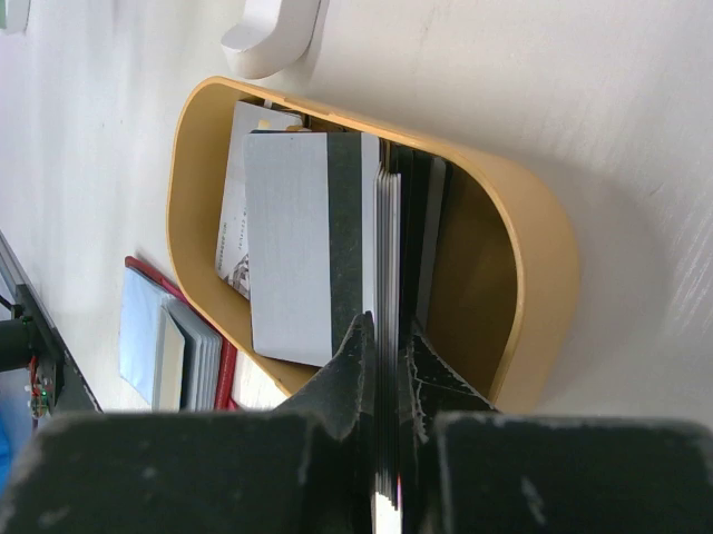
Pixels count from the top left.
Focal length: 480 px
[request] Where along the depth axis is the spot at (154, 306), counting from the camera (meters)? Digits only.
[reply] 0.354
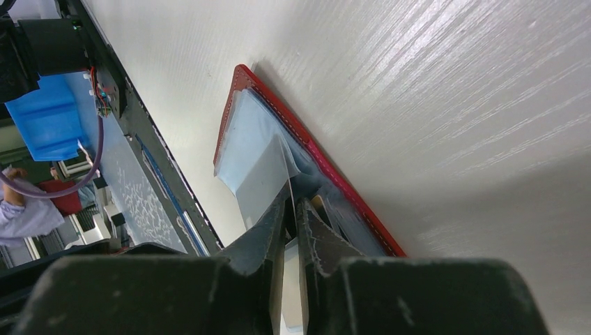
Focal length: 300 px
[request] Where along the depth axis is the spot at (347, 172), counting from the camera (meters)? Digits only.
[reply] 0.141
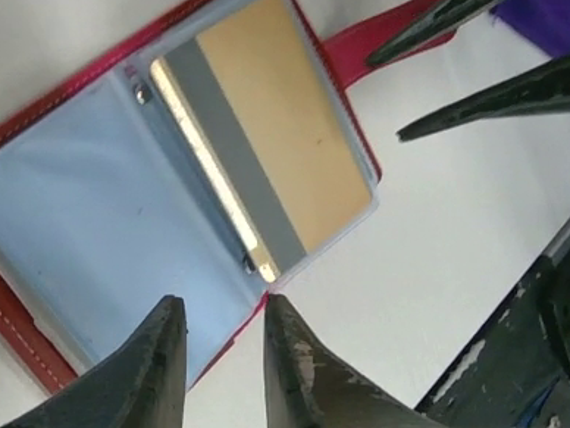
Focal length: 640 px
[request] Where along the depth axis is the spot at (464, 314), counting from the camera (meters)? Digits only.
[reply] 0.320
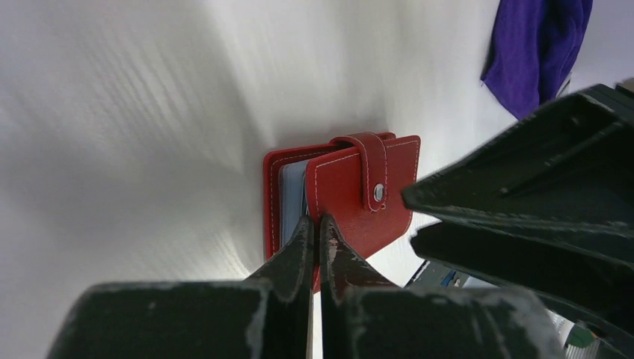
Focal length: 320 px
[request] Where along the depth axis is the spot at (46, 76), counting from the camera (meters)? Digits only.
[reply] 0.088
